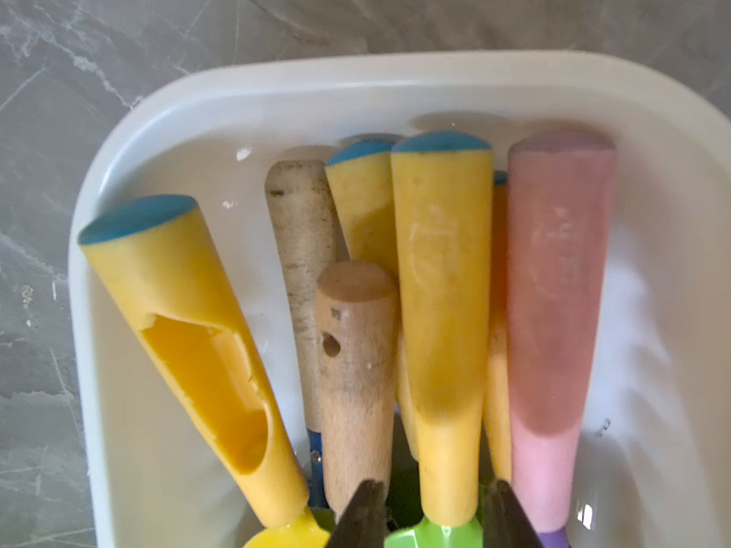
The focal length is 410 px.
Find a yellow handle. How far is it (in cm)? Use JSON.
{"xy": [149, 248], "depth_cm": 9.5}
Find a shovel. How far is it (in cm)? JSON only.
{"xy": [443, 163], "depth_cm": 8.9}
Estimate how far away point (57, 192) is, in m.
0.181
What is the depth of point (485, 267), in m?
0.102
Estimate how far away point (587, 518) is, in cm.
15.6
